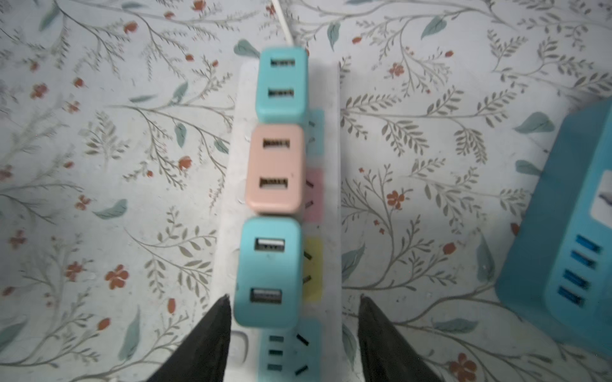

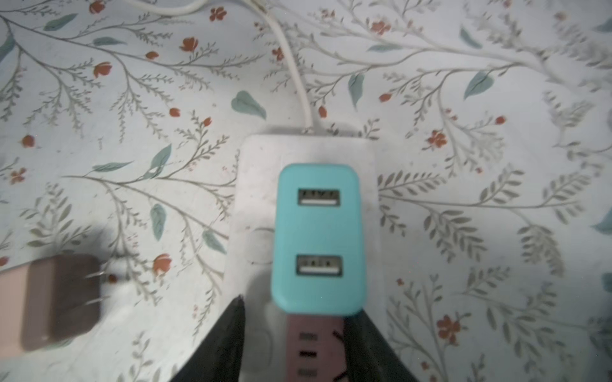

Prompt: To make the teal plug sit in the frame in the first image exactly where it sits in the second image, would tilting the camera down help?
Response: no

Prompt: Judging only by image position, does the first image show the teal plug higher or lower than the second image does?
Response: higher

